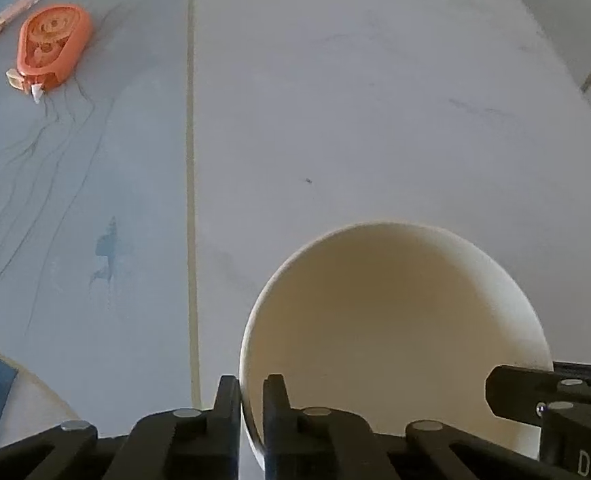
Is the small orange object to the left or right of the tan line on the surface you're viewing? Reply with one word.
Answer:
Left
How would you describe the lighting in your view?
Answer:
Soft and fairly dim
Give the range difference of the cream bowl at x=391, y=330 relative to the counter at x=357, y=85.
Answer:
My estimate is -13.5 centimetres.
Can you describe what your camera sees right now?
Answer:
I'm looking at a pale, smooth surface with a thin tan line running along it, and a round cream container sits close to my black gripper. A small orange object is in the upper left corner. Part of another rounded, pale item with something blue shows at the lower left edge.
